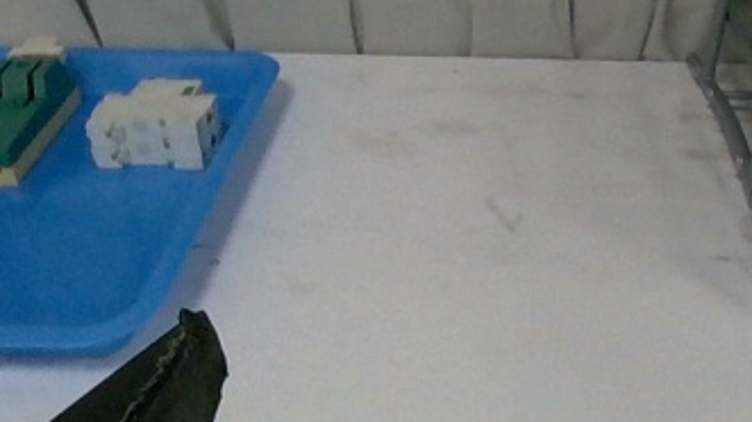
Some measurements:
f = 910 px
(1) If this image were rotated 180 degrees, on which side of the green-topped cream block at pixel (12, 119) would the white blocky component be, right or left?
Solution: Left
(2) Which half of the photo could be discarded by mistake without losing the white blocky component, right or left?
Solution: Right
